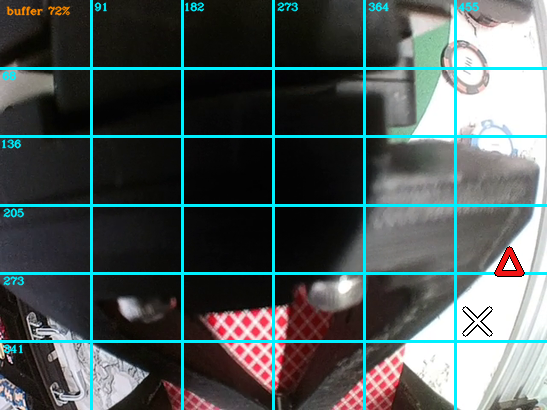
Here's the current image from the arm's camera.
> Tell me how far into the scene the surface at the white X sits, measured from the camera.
7.0 in.
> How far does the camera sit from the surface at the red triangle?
6.6 in.
